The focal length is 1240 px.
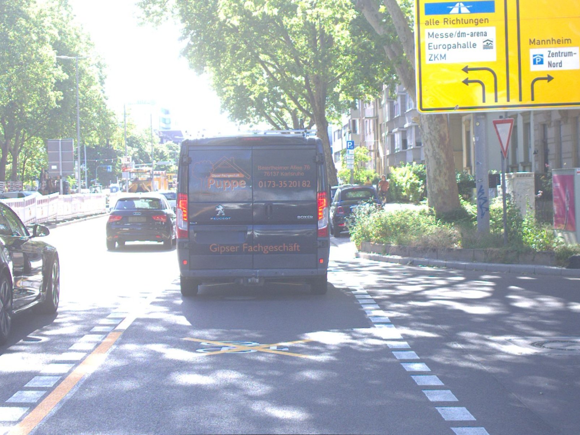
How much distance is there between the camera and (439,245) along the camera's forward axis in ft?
79.1

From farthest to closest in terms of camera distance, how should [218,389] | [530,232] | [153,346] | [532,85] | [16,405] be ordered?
[532,85] > [530,232] > [153,346] > [218,389] > [16,405]

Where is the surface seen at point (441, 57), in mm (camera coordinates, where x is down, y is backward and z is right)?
(-3114, -24337, 2962)

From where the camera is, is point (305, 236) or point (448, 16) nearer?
point (305, 236)

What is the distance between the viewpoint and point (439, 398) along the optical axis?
9.11 m

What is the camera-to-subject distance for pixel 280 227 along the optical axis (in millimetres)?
15824

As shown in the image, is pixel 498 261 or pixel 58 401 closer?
pixel 58 401

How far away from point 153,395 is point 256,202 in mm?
6993

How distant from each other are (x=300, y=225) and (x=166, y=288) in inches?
128

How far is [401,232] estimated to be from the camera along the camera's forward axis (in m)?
27.2

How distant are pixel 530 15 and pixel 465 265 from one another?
16.9 feet

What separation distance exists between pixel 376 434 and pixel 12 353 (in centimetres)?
460

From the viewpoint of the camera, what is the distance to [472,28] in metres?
24.2

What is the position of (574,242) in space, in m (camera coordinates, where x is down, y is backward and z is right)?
(0.47, -23.41, 5.35)

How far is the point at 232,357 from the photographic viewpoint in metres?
11.0

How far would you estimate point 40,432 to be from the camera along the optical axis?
779 centimetres

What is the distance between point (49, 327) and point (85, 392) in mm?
4264

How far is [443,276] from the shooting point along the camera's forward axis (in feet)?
66.9

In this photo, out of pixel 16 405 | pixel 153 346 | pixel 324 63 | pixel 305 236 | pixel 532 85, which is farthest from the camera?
pixel 324 63

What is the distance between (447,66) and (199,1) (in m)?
37.9

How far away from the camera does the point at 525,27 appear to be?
951 inches

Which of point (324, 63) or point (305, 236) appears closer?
point (305, 236)

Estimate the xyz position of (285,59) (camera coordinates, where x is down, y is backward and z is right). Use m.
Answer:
(-7.79, -61.70, -0.21)
